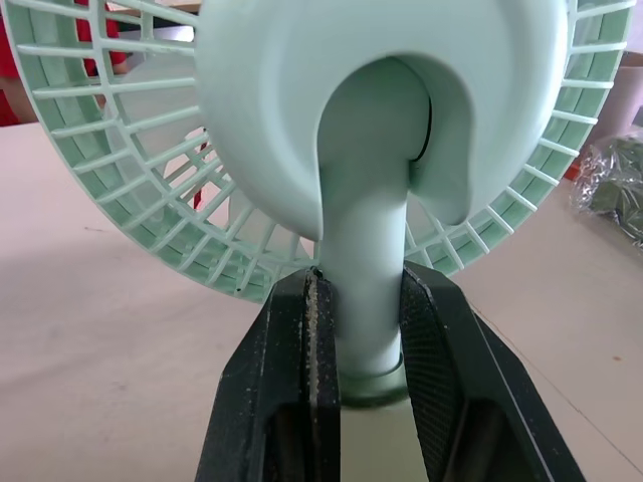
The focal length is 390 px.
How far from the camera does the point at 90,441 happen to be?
0.18 m

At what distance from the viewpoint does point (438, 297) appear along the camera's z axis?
0.232ft

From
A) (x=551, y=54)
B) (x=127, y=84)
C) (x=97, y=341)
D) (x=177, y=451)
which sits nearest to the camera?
(x=551, y=54)

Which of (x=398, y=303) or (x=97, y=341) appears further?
(x=97, y=341)

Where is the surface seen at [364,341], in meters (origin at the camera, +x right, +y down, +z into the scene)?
(0.010, 0.023, 0.089)

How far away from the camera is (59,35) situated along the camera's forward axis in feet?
0.27

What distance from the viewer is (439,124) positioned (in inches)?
2.55

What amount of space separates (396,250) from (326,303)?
20 millimetres

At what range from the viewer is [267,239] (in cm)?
10.2

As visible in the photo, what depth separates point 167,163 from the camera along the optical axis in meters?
0.10

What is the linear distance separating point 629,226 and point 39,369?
393mm

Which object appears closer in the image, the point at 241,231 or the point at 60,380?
the point at 241,231

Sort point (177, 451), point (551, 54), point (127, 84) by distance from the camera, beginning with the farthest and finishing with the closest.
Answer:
point (177, 451) > point (127, 84) > point (551, 54)

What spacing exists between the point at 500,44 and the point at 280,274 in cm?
7.3

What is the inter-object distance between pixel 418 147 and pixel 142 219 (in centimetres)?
6.7

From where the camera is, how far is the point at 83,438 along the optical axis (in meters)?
0.19

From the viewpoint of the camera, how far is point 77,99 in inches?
3.48

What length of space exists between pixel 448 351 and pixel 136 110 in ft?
0.28

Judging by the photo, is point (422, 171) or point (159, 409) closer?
point (422, 171)

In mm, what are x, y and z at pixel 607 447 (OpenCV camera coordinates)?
(129, 93, 176)

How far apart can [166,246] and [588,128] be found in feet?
0.37

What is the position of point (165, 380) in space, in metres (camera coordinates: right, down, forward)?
(-0.084, 0.075, 0.211)

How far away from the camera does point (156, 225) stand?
98 millimetres
